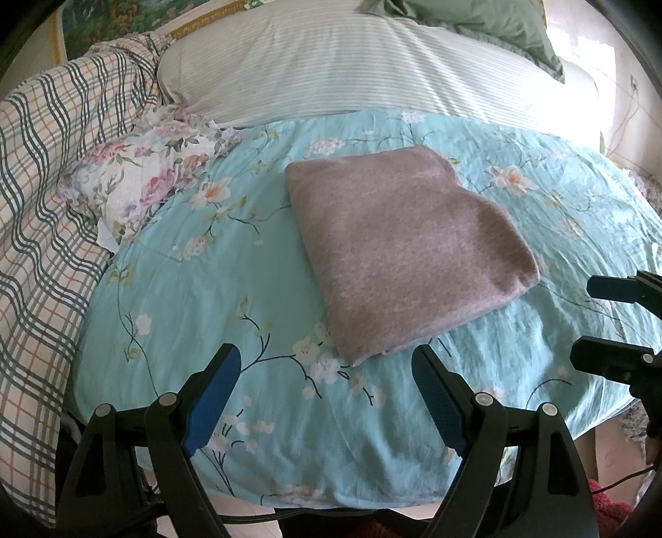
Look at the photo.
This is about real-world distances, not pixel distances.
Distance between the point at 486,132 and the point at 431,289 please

Straight line: 52.1 cm.

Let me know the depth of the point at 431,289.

It's roughly 19.9 cm from the lens.

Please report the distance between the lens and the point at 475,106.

46.7 cm from the camera.

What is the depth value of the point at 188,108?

Its depth is about 51.7 cm.

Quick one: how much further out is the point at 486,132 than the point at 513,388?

The point at 486,132 is farther by 28.2 cm.

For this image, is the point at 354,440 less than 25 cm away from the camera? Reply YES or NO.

YES.

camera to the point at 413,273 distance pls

Depth: 21.1 cm.

